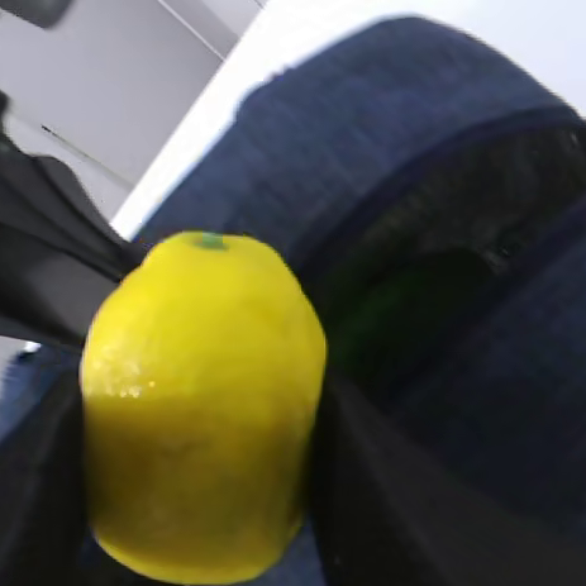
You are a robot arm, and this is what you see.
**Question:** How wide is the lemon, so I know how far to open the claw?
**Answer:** 1.5 inches.

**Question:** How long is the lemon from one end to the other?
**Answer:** 2.5 inches.

